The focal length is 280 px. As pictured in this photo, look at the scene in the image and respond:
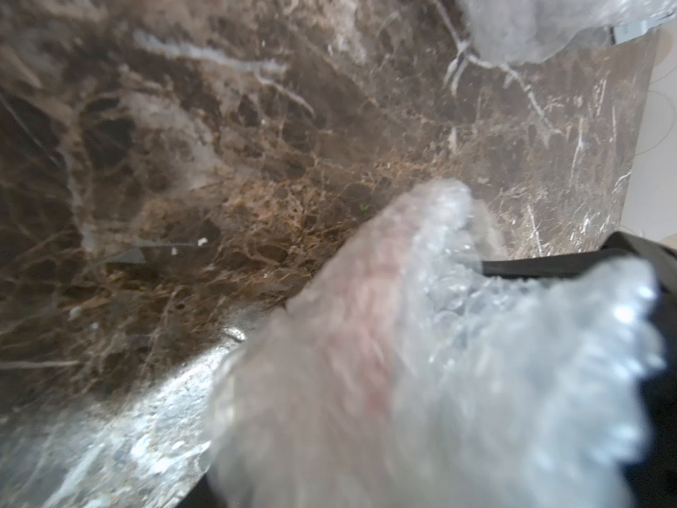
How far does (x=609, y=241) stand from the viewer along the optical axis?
123mm

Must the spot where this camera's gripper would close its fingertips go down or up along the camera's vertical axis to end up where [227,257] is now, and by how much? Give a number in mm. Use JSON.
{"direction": "up", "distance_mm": 49}

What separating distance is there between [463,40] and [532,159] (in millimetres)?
132

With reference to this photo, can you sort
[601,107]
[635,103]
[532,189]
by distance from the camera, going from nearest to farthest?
[532,189], [601,107], [635,103]

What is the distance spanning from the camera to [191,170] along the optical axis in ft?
0.326

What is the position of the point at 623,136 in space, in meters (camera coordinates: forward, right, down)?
(0.398, 0.419, -0.161)

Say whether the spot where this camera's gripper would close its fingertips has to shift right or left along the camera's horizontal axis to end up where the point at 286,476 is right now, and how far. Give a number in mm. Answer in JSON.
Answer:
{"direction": "left", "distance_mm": 17}

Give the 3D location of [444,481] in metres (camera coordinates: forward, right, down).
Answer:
(0.076, 0.029, 0.058)

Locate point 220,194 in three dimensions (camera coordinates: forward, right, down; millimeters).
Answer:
(106, -43, -21)

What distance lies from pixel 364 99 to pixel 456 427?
12.8 cm

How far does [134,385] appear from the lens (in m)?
0.101

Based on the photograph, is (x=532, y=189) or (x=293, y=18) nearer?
(x=293, y=18)

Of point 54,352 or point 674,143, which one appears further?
point 674,143

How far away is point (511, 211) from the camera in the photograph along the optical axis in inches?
9.44

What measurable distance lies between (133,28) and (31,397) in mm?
105

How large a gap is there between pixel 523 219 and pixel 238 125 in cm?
25.6

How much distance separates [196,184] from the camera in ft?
0.332

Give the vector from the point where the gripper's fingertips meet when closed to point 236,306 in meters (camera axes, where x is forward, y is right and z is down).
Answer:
(0.022, -0.045, -0.031)

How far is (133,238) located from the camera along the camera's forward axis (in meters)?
0.094

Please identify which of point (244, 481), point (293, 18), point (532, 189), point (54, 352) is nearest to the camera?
point (244, 481)

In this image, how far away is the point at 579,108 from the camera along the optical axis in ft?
0.941

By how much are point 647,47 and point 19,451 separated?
27.60 inches

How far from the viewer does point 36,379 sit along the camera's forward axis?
0.285 feet

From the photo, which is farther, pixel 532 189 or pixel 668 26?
pixel 668 26

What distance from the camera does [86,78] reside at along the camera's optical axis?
0.081 metres

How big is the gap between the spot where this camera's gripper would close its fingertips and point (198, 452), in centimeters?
7.0

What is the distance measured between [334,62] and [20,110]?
3.98 inches
